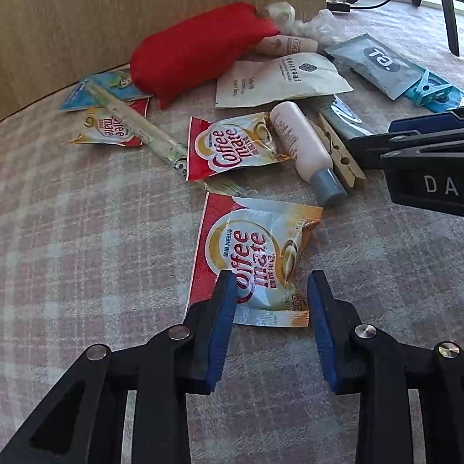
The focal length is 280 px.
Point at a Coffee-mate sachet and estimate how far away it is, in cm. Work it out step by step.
Pixel: (253, 238)
Edges: (246, 324), (262, 199)
Size in the image = sqrt((262 - 246)^2 + (324 - 199)^2) = 126 px
True size ≈ 6.3 cm
Distance = focal length * true size / size in the image = 280 * 6.3 / 126 = 14.0 cm
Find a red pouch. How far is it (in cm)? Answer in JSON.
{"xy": [174, 60], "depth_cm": 17.9}
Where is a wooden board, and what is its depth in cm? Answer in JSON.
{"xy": [80, 2], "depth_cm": 17.6}
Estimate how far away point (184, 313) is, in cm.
12.4
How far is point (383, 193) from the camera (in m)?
0.158
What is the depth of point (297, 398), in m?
0.104
